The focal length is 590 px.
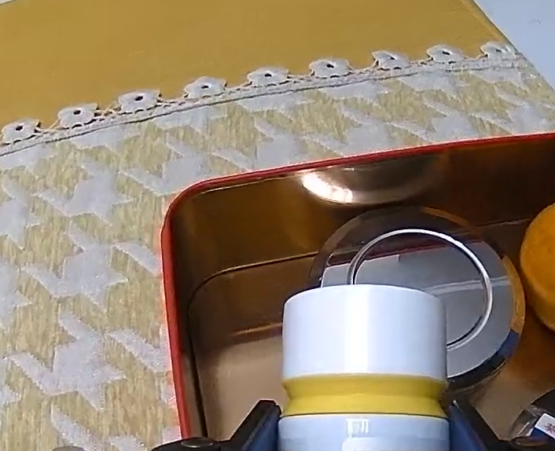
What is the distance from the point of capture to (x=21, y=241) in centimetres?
25.8

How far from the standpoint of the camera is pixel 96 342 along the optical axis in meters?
0.225

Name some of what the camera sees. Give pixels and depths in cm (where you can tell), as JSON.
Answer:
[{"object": "round metal lid", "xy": [449, 291]}, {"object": "white bottle", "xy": [362, 425], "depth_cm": 12.2}]

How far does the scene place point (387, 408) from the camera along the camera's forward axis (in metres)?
0.125

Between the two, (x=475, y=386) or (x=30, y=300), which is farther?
(x=30, y=300)

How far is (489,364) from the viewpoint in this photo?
0.590 ft

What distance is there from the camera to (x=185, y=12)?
0.367m

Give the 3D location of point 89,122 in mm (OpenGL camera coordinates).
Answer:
(-102, 56, -303)

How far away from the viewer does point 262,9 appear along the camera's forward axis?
363 millimetres

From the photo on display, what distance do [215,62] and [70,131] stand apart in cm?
9.1

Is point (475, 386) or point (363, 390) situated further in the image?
point (475, 386)

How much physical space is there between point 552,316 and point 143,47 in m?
0.275

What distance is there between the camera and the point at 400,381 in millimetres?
127

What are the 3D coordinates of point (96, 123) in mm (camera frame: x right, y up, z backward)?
(-97, 55, -302)

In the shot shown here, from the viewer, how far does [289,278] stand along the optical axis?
22.6 centimetres

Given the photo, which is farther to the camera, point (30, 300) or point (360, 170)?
point (30, 300)

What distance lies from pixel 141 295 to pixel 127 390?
41 mm

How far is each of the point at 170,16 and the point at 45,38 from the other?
0.087m
